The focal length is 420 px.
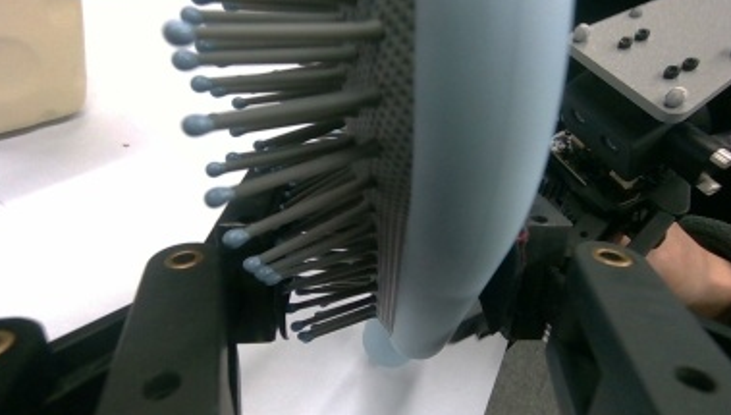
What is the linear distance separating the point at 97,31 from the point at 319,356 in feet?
1.128

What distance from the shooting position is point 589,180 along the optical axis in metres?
0.186

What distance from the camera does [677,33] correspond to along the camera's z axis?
0.156 metres

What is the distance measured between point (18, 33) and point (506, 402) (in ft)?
3.582

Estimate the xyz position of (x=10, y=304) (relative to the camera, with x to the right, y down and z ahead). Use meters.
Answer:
(-0.165, 0.045, 0.188)

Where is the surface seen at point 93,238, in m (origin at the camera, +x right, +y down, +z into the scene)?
(-0.151, 0.017, 0.228)

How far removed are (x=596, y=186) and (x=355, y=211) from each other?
14.7 cm

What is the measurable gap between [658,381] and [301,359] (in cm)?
19.8

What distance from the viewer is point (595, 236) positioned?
0.579 ft

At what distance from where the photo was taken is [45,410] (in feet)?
0.196

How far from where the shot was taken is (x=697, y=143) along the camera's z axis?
0.493ft

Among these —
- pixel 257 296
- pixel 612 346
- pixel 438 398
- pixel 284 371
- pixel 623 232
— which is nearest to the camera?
pixel 612 346

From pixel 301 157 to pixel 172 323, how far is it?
3.4cm

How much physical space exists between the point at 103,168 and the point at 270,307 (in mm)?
234

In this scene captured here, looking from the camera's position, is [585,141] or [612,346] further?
[585,141]

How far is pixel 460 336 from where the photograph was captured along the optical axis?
176mm

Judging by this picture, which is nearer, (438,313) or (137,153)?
(438,313)

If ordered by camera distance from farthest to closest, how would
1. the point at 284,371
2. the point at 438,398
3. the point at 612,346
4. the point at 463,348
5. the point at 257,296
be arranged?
1. the point at 463,348
2. the point at 438,398
3. the point at 284,371
4. the point at 257,296
5. the point at 612,346

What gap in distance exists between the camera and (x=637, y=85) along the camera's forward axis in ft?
0.485

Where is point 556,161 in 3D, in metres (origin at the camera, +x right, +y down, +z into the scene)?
(0.088, -0.021, 0.196)

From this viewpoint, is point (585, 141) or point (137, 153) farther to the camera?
point (137, 153)

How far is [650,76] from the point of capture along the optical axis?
0.488ft

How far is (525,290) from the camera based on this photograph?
0.091m
